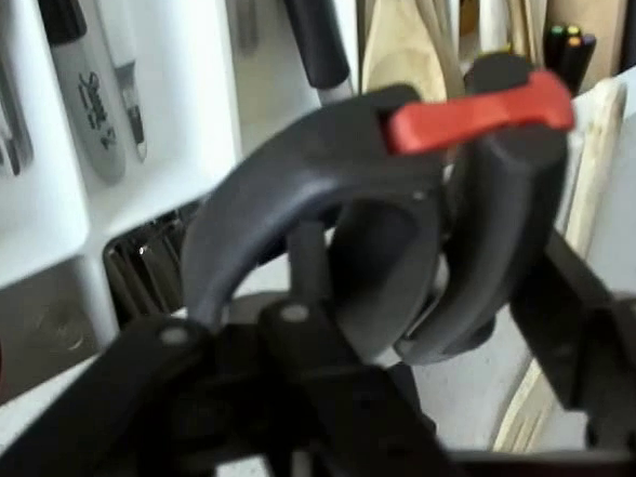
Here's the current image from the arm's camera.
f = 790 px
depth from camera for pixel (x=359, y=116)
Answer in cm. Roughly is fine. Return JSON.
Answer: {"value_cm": 13}
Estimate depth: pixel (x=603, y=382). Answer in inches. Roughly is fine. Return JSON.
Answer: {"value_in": 5}
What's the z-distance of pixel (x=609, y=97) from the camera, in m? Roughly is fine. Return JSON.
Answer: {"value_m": 0.46}
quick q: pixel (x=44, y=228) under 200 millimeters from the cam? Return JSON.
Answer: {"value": false}
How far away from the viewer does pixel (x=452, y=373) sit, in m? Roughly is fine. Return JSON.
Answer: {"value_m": 0.48}
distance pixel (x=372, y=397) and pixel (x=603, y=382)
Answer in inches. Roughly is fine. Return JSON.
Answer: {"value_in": 2}
